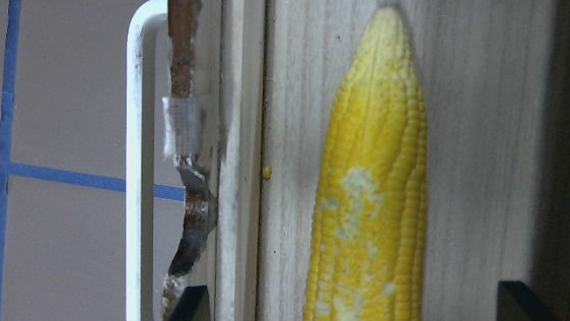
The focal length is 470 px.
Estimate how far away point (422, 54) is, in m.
0.210
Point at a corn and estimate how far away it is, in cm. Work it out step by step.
Position in the image: (377, 215)
Edge pixels: (317, 184), (426, 193)
Size in the image = √((426 - 317)² + (193 - 184)²) = 109 px
True size ≈ 4.5 cm
Distance = focal length · true size / size in the image = 470 · 4.5 / 109 = 19.4 cm
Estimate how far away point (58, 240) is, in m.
0.389
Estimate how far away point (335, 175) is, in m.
0.183
